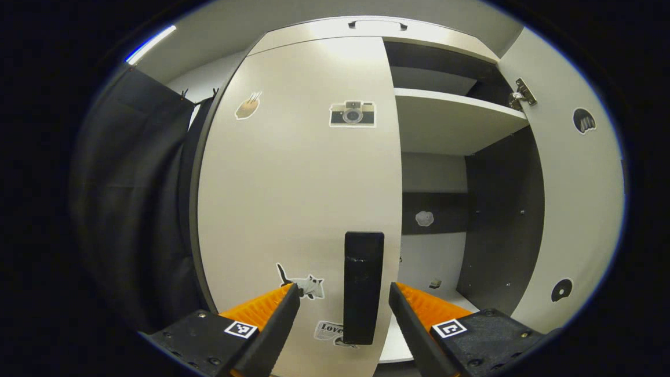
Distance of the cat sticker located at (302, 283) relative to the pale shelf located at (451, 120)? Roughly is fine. 33 cm
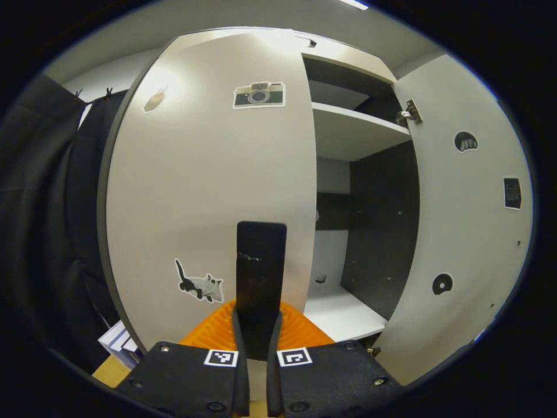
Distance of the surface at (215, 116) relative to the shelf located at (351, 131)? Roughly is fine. 26 cm
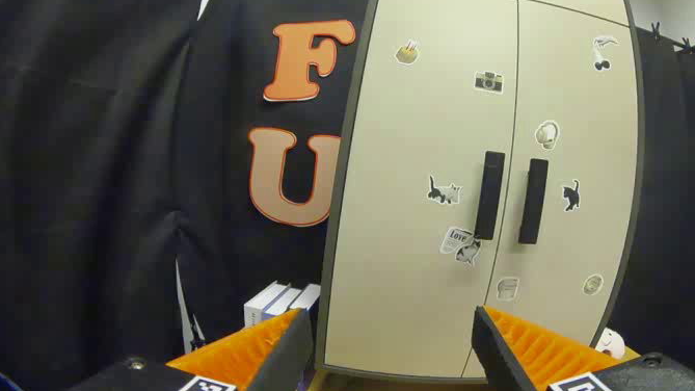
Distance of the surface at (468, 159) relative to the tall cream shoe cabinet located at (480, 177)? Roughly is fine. 4 cm
